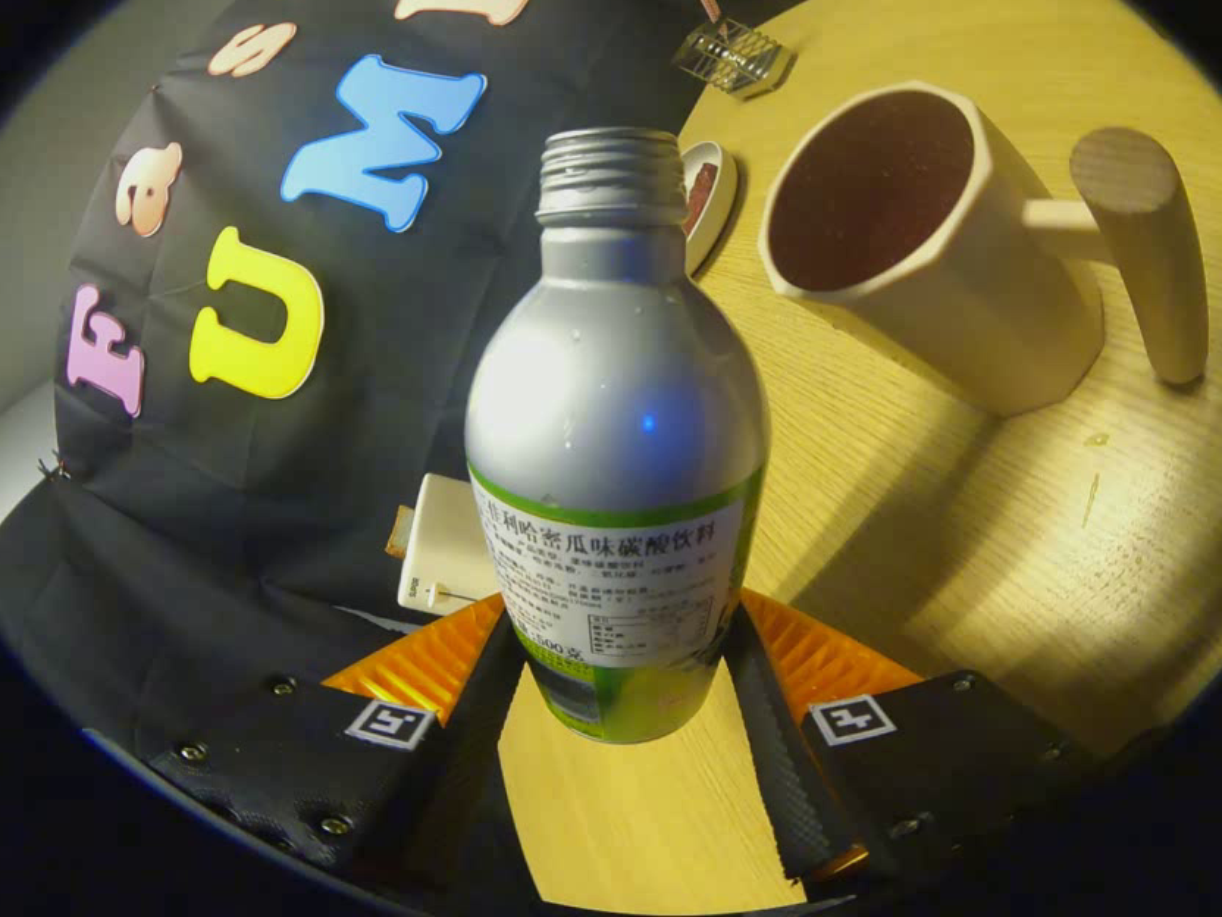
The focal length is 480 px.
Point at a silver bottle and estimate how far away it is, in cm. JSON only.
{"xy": [619, 403], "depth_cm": 7.6}
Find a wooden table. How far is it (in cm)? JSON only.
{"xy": [993, 535], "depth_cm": 14.0}
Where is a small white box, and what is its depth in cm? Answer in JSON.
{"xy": [438, 550], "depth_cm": 44.9}
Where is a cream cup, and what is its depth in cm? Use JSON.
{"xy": [964, 285], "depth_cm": 9.3}
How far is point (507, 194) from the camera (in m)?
0.687
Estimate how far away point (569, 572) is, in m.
0.086
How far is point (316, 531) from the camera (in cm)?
76.4
